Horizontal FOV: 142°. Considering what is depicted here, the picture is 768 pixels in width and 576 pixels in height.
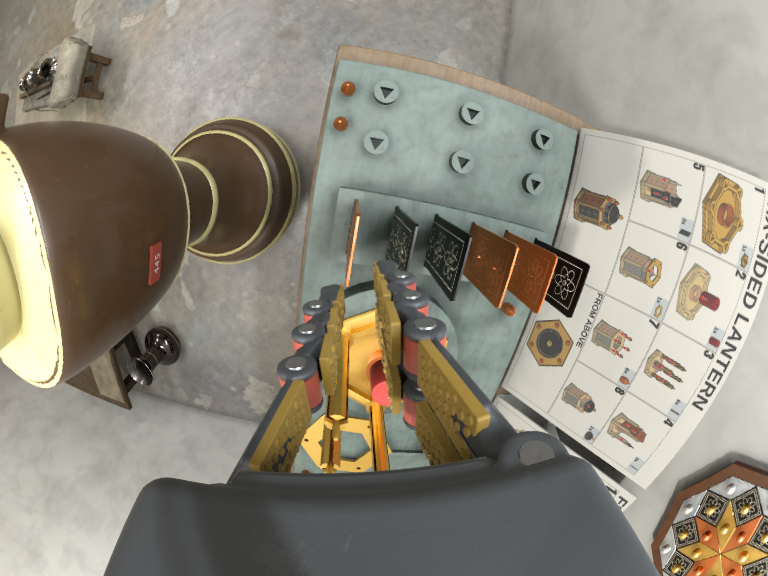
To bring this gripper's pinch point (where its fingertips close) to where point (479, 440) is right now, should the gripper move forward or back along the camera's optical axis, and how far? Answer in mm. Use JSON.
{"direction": "back", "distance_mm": 105}

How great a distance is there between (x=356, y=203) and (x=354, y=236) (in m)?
0.073

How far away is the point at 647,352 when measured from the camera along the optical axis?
0.283 metres

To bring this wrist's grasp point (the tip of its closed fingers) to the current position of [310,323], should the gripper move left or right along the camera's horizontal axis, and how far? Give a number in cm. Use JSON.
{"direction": "left", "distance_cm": 1.9}

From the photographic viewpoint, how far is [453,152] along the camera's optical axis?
331 mm

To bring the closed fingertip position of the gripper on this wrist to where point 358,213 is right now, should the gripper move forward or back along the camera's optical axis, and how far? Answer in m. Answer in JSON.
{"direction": "forward", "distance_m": 0.055}

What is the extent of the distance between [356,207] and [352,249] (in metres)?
0.047

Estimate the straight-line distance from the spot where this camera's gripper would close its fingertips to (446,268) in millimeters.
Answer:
131

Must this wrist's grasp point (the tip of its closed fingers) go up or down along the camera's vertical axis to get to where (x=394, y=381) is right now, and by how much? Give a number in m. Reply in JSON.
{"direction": "down", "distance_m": 0.024}

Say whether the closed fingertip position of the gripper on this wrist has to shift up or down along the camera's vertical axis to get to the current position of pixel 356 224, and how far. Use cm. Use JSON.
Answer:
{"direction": "up", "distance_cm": 5.9}

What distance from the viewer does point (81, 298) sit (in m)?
0.221

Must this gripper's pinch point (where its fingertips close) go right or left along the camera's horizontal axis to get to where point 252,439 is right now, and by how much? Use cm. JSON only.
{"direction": "left", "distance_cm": 2.3}

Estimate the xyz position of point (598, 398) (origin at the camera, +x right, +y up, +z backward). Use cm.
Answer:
(29.5, -15.2, -33.7)

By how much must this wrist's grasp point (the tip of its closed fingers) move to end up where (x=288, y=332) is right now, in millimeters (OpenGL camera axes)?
(-411, -185, -1157)

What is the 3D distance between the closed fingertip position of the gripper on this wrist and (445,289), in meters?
0.123

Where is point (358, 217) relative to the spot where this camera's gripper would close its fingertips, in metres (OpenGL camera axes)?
(-0.005, 0.064, -0.052)

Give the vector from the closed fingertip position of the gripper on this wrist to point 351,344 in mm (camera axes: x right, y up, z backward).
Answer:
(-25, -53, -187)

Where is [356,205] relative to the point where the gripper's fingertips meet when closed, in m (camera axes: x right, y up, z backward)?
(-0.011, 0.086, -0.101)

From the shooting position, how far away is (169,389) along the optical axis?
1406mm
